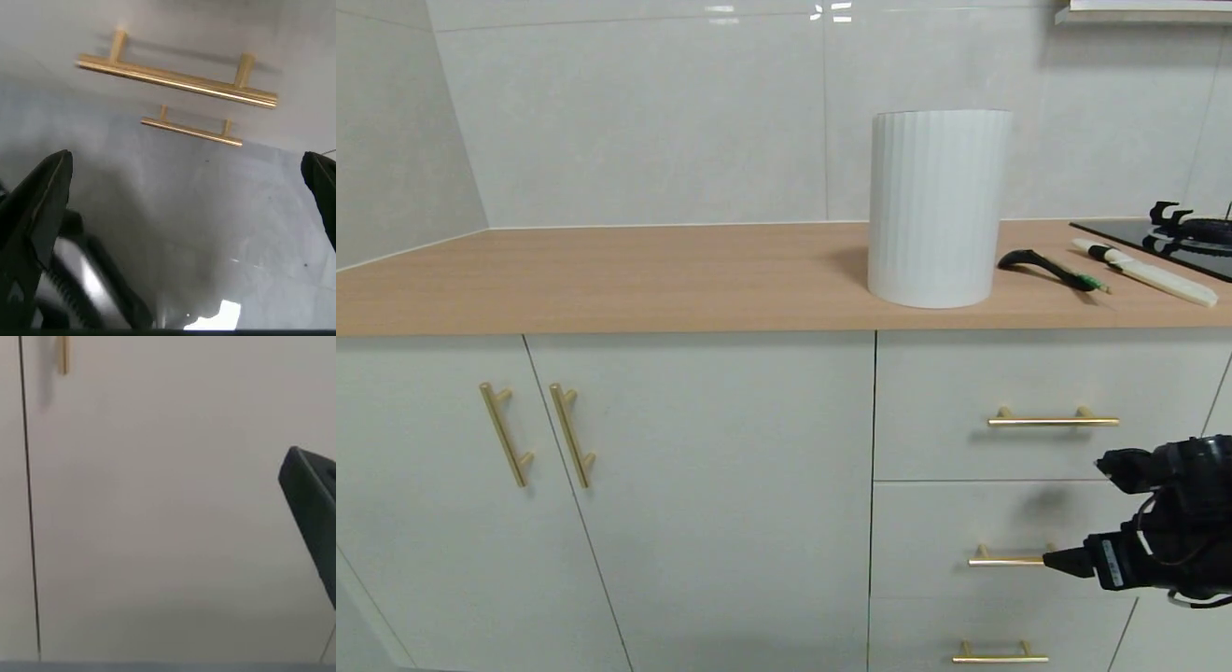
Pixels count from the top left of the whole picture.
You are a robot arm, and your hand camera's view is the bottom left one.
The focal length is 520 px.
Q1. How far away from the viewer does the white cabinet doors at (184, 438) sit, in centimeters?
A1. It's roughly 54.2 centimeters from the lens.

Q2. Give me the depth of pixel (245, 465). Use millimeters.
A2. 572 millimeters.

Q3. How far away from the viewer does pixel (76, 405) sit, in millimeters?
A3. That's 497 millimeters.

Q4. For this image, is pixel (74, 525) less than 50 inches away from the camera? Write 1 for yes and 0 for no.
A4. 1

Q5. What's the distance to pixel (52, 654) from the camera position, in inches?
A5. It's roughly 27.9 inches from the lens.

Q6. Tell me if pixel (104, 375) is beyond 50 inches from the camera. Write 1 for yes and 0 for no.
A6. 0

